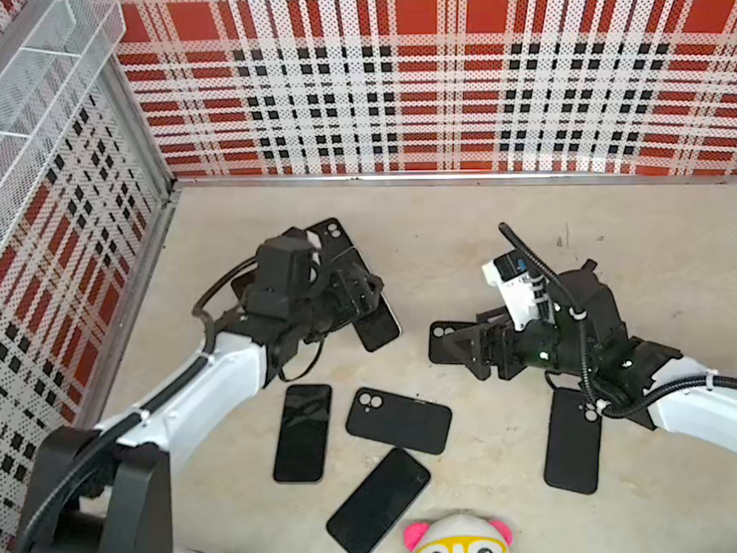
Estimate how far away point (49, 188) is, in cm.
92.3
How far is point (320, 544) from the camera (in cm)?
81.5
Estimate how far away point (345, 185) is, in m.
1.286
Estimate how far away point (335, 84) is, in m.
1.119
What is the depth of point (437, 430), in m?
0.916
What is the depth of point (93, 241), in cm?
103.9
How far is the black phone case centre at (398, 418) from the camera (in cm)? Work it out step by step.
Edges: (348, 408), (449, 429)
Physical size ≈ 15.3 cm
Size in pixels = sqrt((449 - 348)^2 + (429 - 408)^2) = 103 px
Focal length ≈ 620 px
Distance from the camera = focal length * physical size / size in pixels = 620 * 15.3 / 103 = 92.1 cm
